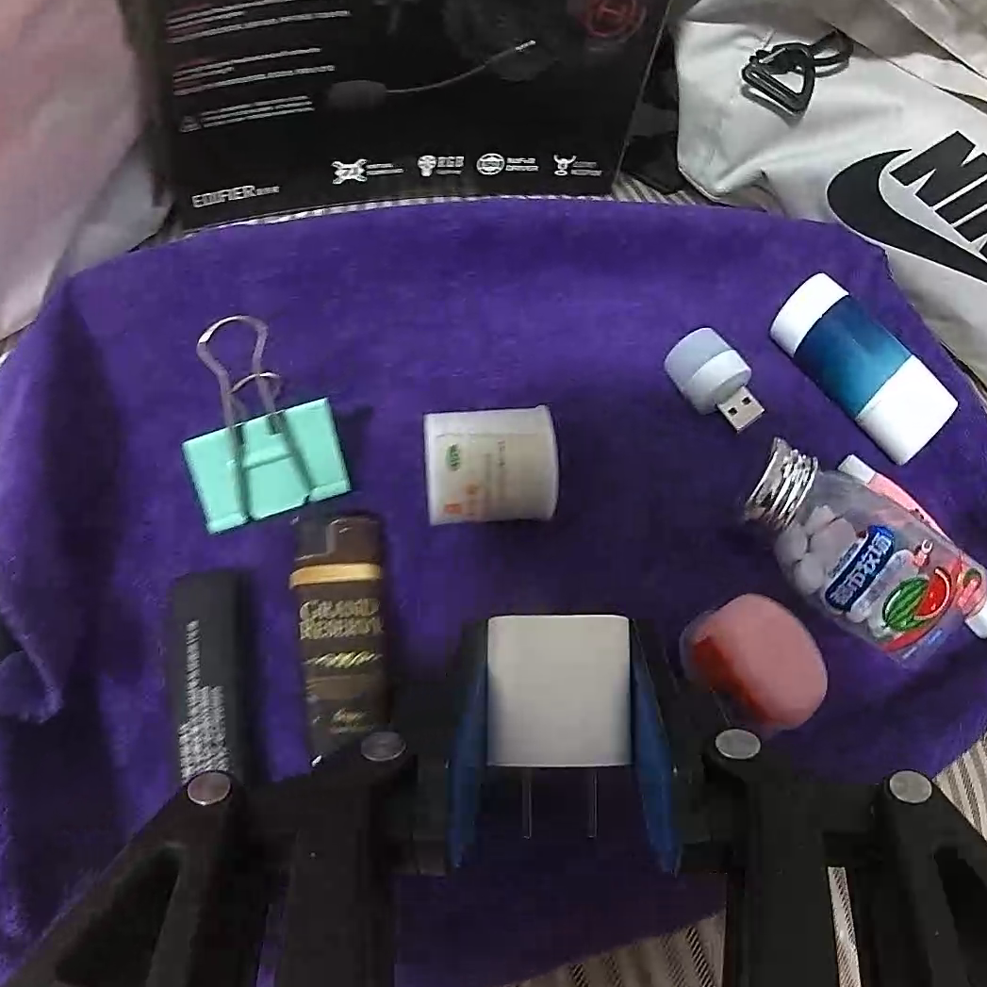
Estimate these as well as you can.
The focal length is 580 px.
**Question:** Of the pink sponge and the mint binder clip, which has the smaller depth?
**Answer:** the pink sponge

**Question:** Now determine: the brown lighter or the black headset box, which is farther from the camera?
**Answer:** the black headset box

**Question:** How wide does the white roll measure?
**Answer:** 3.2 centimetres

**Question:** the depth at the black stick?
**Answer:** 11.1 centimetres

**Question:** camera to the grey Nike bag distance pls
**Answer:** 18.9 centimetres

